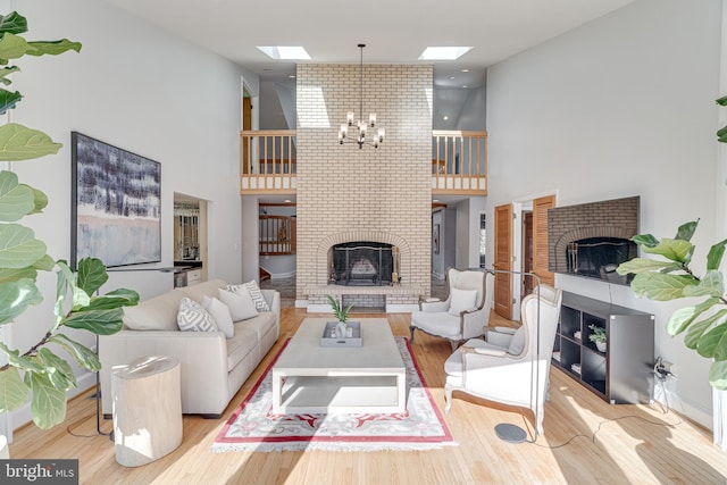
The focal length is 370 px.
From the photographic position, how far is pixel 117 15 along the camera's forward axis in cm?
384

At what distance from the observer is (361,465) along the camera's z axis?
228cm

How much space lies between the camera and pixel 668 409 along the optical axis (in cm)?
308

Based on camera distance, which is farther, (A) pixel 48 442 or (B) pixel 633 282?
(A) pixel 48 442

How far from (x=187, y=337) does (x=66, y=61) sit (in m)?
2.62

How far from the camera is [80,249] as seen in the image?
3268 mm

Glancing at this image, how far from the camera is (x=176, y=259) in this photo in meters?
6.60

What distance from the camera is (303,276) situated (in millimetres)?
6703

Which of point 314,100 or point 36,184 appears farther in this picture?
point 314,100

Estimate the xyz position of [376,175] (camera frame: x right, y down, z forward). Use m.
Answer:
(0.24, -1.21, 6.65)

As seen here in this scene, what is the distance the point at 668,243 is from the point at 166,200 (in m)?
4.96

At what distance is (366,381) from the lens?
132 inches

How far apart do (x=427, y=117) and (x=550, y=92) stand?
222 centimetres

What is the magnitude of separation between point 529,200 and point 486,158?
173 centimetres

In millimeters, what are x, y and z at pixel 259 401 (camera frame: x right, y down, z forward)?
(-875, 1339, 3094)

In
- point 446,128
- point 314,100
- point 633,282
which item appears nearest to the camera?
point 633,282

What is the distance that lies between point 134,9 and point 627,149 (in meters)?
5.41

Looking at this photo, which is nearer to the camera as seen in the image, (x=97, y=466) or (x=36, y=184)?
(x=97, y=466)

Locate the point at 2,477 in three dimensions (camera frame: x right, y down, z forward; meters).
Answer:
(-0.88, 0.57, 0.90)

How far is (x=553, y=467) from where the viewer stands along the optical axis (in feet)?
7.51

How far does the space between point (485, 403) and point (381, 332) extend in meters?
1.19

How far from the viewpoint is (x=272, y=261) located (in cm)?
1120

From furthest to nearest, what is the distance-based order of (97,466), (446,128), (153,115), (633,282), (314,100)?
1. (446,128)
2. (314,100)
3. (153,115)
4. (97,466)
5. (633,282)
